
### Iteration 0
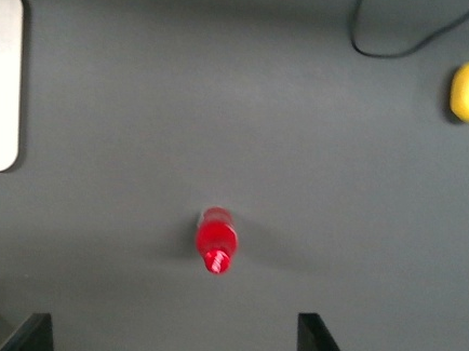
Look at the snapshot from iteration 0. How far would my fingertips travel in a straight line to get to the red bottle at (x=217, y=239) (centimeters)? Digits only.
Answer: 32.6

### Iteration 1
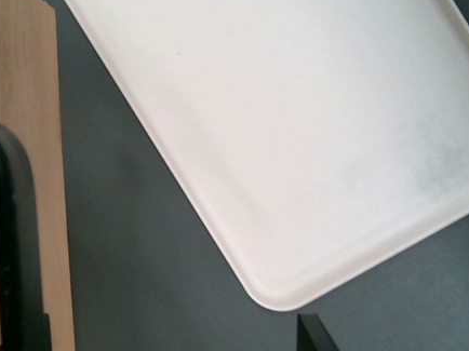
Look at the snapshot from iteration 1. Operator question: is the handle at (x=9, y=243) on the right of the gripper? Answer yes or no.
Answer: No
